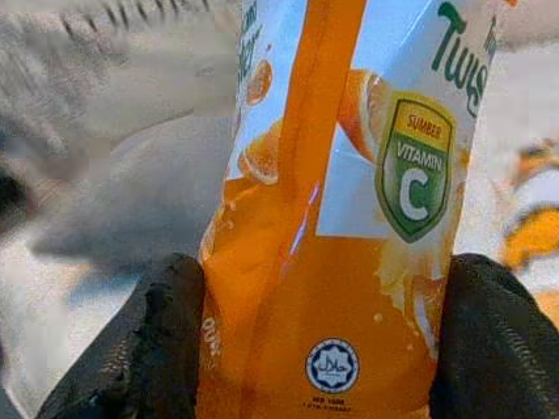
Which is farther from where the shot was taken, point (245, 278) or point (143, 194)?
point (143, 194)

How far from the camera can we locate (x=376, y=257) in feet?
0.267

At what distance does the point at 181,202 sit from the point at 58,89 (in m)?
0.579

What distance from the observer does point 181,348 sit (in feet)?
0.248

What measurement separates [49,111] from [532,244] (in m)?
0.839

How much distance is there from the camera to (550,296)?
11.83 inches

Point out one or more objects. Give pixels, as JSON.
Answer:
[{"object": "clear plastic juice bottle", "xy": [343, 190]}]

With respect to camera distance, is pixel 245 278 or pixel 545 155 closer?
pixel 245 278

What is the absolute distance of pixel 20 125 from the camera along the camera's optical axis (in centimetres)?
93.6

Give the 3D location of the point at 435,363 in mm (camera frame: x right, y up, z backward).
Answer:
(25, -25, -86)

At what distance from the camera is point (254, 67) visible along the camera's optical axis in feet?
0.297

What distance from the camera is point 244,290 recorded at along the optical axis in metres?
0.085

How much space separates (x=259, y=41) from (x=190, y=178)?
43.6 centimetres

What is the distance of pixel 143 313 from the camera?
76 millimetres

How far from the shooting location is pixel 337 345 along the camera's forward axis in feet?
0.264

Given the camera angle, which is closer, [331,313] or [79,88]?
[331,313]

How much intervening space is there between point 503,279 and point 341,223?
29 millimetres

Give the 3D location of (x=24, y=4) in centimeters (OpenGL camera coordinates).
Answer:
(-44.7, 35.7, -94.9)
